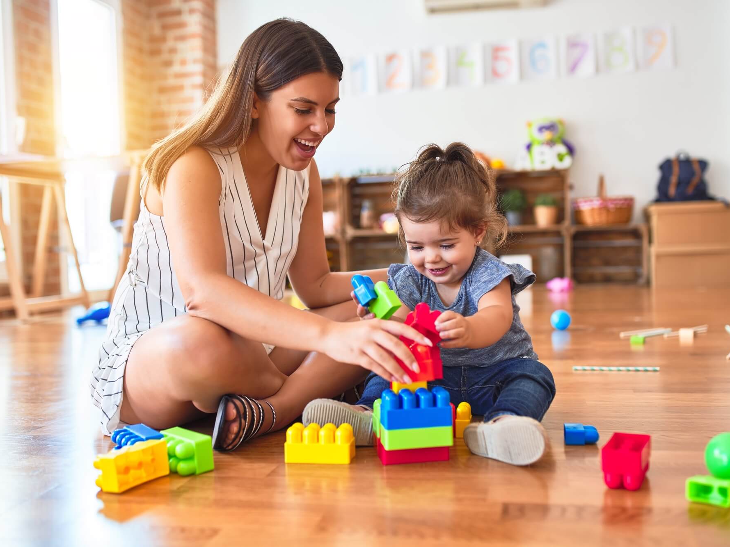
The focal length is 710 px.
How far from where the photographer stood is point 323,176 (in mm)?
5201

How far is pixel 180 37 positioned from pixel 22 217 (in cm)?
197

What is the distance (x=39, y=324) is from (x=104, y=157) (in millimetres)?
832

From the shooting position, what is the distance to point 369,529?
30.7 inches

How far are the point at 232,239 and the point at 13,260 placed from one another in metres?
2.46

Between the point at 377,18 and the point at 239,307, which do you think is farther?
the point at 377,18

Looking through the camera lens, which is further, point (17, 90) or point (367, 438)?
point (17, 90)

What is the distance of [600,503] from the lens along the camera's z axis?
839 mm

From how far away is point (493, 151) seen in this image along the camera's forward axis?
4.98 m

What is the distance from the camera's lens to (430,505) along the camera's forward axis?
2.78ft

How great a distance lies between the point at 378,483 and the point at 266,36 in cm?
73

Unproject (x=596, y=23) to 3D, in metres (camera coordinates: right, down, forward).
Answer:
(1.57, -1.70, 4.81)

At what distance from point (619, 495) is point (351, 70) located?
15.3 ft

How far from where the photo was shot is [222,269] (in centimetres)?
109

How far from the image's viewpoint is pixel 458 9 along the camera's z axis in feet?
16.3

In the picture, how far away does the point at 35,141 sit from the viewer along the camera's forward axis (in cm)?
390

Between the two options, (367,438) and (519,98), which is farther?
(519,98)

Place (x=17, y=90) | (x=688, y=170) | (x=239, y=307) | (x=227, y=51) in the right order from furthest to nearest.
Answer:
(x=227, y=51) > (x=688, y=170) > (x=17, y=90) > (x=239, y=307)

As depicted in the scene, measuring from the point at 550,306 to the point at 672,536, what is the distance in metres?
2.63

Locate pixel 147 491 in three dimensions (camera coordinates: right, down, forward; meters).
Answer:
(-0.28, 0.29, 0.93)

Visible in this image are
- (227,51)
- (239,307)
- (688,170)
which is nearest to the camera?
(239,307)

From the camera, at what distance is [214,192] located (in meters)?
1.16

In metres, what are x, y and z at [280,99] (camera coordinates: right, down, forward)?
(-0.14, -0.29, 1.16)
